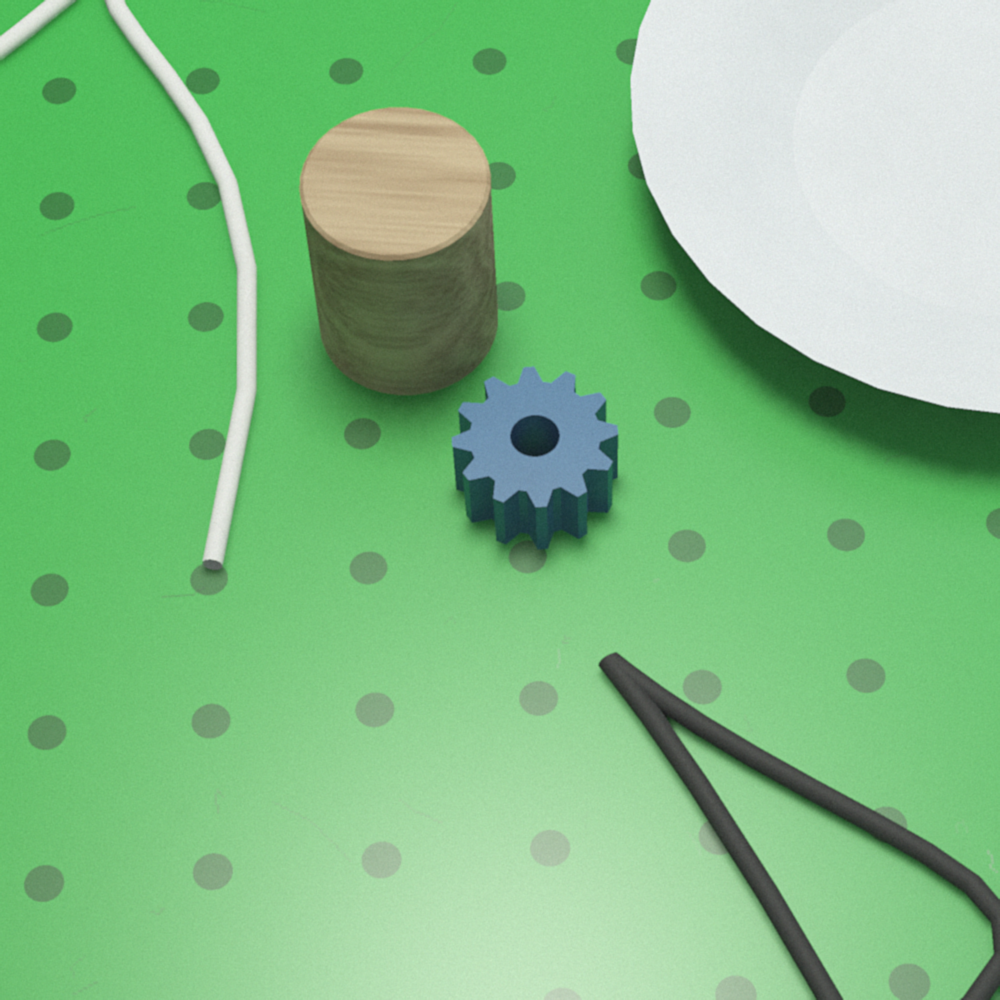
depth at the cylinder at (401, 249):
60.6 centimeters.
depth at the gear at (535, 457):
61.9 centimeters.
depth at the spot at (589, 357):
65.3 centimeters.
depth at the spot at (357, 802):
59.9 centimeters.
depth at the spot at (383, 285):
61.3 centimeters.
depth at the spot at (743, 182):
66.2 centimeters.
true distance the gear at (535, 457) to the cylinder at (401, 249):
5.2 centimeters.
